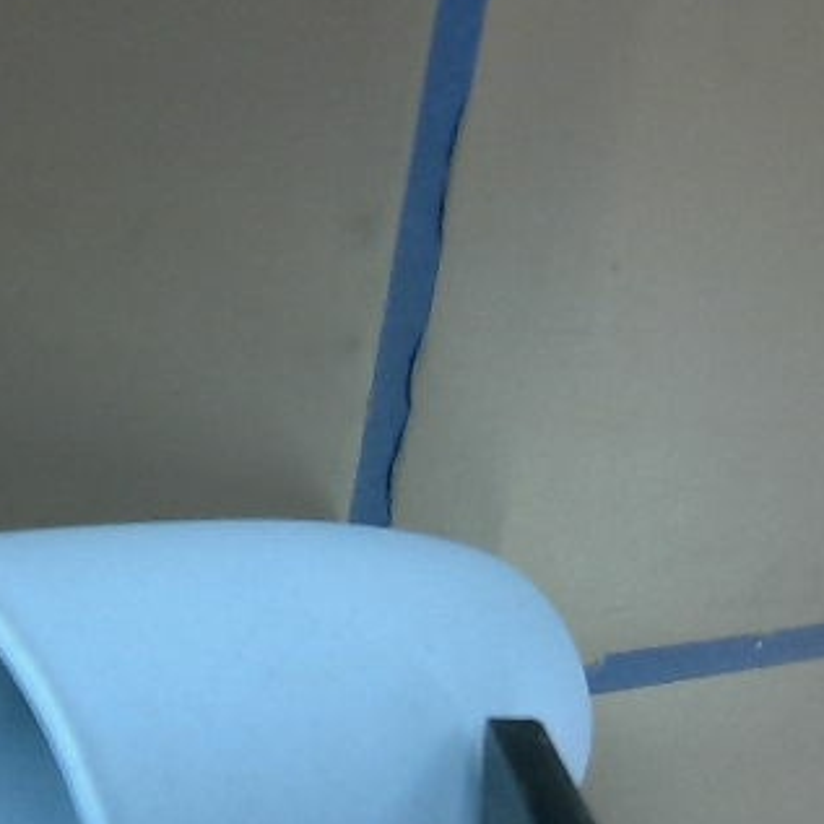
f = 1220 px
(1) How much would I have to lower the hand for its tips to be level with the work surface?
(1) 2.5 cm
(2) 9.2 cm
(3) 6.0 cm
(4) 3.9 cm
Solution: (3)
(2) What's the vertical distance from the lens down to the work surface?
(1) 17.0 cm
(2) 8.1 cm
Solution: (1)
